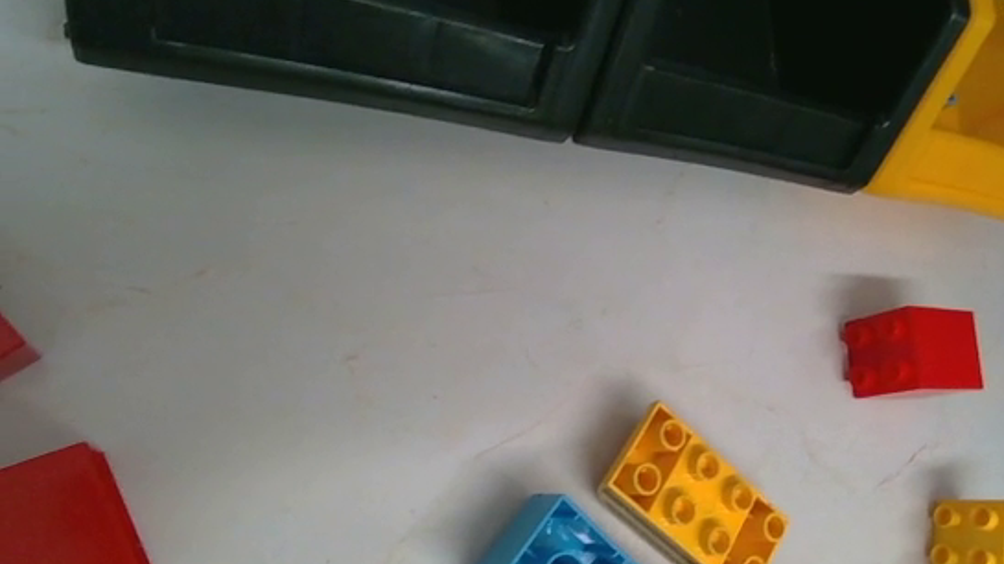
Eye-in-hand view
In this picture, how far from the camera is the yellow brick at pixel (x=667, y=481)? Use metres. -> 0.218 m
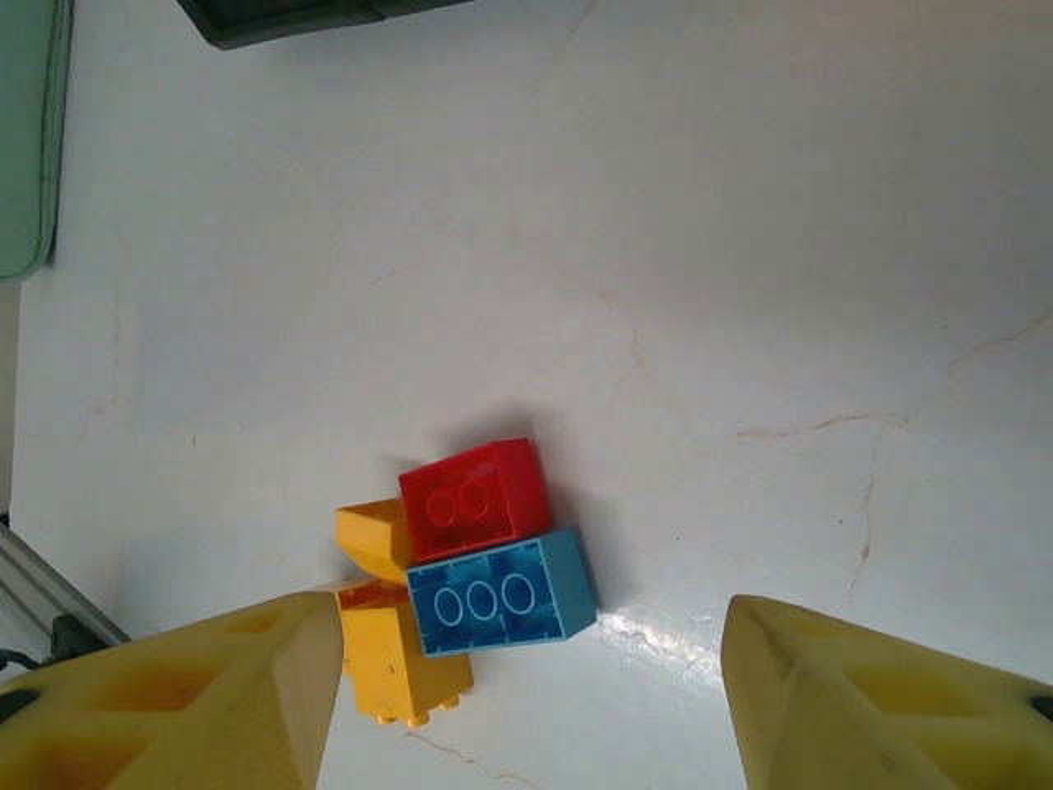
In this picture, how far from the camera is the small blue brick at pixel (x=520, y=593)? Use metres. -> 0.209 m
